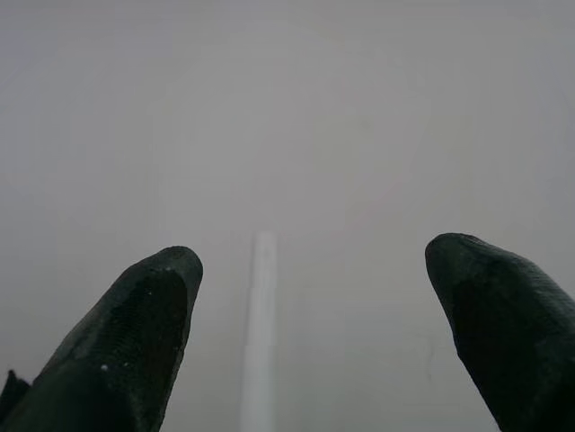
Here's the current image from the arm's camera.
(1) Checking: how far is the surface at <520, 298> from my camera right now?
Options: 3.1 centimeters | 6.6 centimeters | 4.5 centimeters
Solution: 6.6 centimeters
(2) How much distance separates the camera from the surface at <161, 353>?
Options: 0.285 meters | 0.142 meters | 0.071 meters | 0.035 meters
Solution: 0.071 meters
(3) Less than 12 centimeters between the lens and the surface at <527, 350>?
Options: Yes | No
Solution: Yes
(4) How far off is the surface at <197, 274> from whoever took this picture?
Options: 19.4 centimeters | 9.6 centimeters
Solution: 9.6 centimeters
